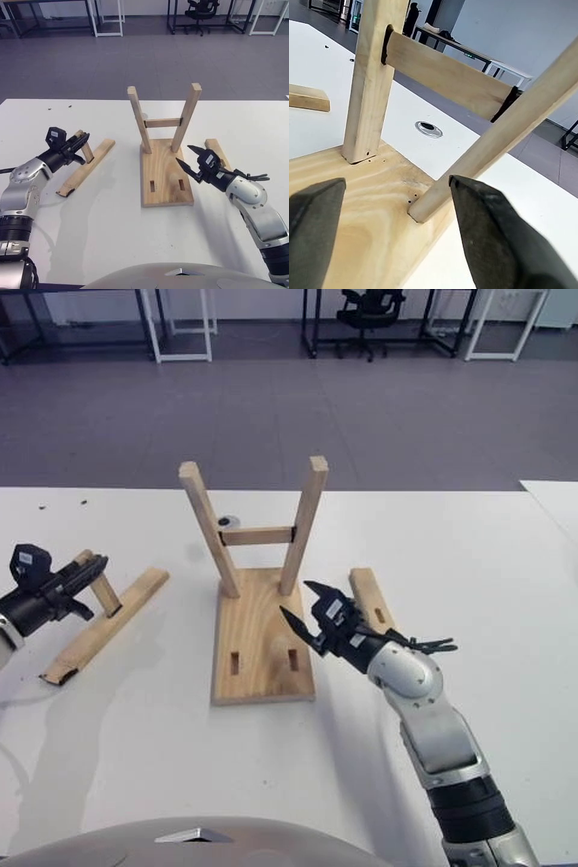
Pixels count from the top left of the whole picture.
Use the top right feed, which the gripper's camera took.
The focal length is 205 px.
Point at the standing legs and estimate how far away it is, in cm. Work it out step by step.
Pixel: (371, 68)
Endpoints: (354, 67), (393, 73)
Size in the image = √((393 - 354)² + (73 - 67)²) = 39 px
Physical size ≈ 3.4 cm
Depth = focal length · physical size / size in the image = 205 · 3.4 / 39 = 17.9 cm
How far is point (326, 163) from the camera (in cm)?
20.4
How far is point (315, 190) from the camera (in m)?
0.077
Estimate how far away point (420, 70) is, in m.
0.156
